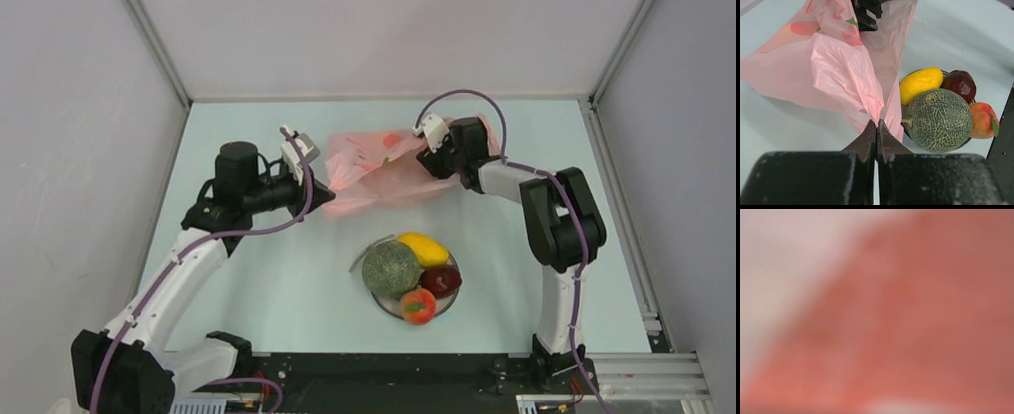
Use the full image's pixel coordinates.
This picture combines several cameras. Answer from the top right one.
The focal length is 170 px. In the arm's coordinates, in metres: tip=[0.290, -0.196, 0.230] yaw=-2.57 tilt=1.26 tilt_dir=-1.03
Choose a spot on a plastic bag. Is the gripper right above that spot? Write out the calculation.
Plastic bag: pixel (847, 72)
Where the gripper would land: (876, 123)
Gap right in the picture ~ -0.027 m
Gap up in the picture ~ 0.041 m
Picture right, in the arm's axes = (cos(yaw), sin(yaw)) = (cos(-2.57), sin(-2.57)) = (-0.841, -0.541)
Picture up, in the arm's axes = (-sin(yaw), cos(yaw)) = (0.541, -0.841)
Move = gap right * picture right + gap up * picture up = -0.027 * (-0.841, -0.541) + 0.041 * (0.541, -0.841) = (0.045, -0.020) m
New position = tip + move = (0.290, -0.196) + (0.045, -0.020) = (0.335, -0.216) m
Length of the move = sqrt(0.045**2 + (-0.020)**2) = 0.049 m
Lined up (within 0.02 m)? 0.049 >= 0.02, so no
